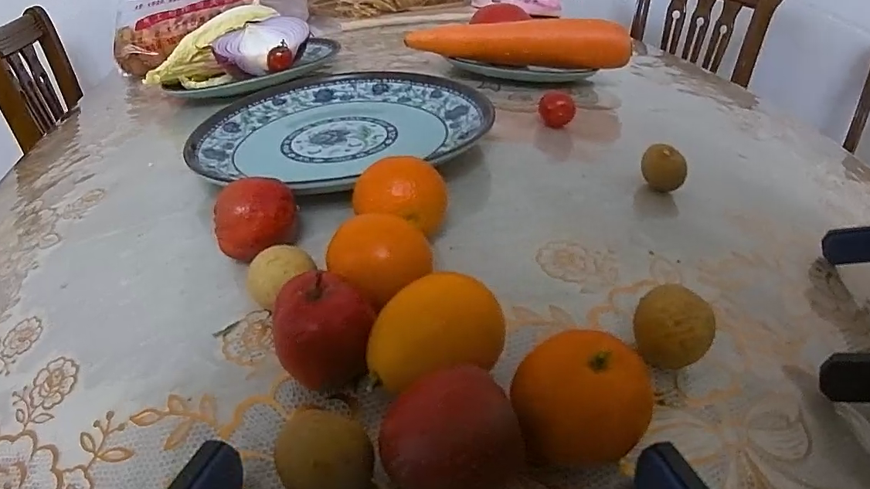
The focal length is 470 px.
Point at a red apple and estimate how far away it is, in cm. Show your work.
Location: (321, 318)
Opposite edges: (310, 389), (331, 272)
Apparent span = sqrt((331 - 310)**2 + (389 - 272)**2) = 119 px
Actual span ~ 3.2 cm
Distance = focal length * actual span / apparent span = 470 * 3.2 / 119 = 12.6 cm
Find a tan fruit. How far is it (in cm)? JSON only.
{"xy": [673, 322], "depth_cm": 12.4}
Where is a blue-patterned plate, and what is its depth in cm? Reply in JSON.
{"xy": [312, 134], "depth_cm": 26.2}
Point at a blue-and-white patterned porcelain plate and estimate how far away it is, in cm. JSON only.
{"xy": [308, 67], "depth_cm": 34.7}
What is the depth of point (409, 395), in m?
0.100
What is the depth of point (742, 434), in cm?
11.9
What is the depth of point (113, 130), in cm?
32.7
